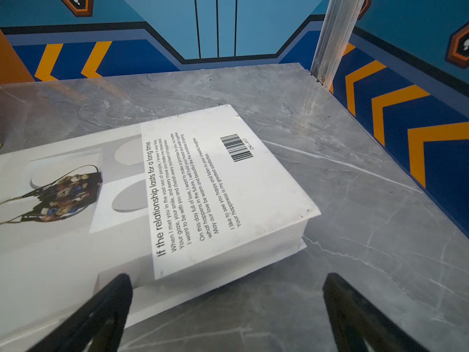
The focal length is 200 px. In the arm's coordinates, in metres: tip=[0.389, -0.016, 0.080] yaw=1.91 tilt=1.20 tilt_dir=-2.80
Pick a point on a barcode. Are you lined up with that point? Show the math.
Barcode: at (237, 148)
Where the gripper would land if it went straight down: (224, 311)
Offset right in the image: about 0.012 m
Offset up in the image: about 0.113 m
Image right, in the arm's axes = (cos(yaw), sin(yaw)) = (cos(1.91), sin(1.91)) = (-0.333, 0.943)
Image up, in the arm's axes = (-sin(yaw), cos(yaw)) = (-0.943, -0.333)
Move = offset right * image right + offset up * image up = 0.012 * (-0.333, 0.943) + 0.113 * (-0.943, -0.333) = (-0.111, -0.026) m
Target = tip + move = (0.389, -0.016) + (-0.111, -0.026) = (0.278, -0.042) m
Distance to move = sqrt((-0.111)^2 + (-0.026)^2) = 0.114 m
Lined up (within 0.02 m)? 0.114 >= 0.02, so no
